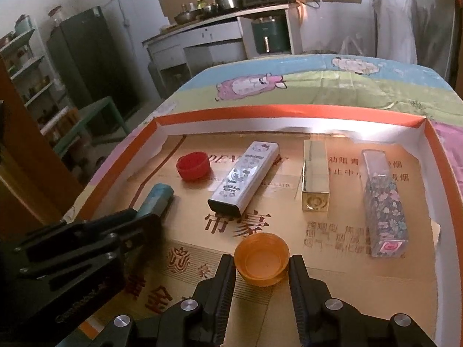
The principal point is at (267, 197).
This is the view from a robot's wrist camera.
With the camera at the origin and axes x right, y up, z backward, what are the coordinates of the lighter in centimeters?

(-8.3, 0.5, -16.9)

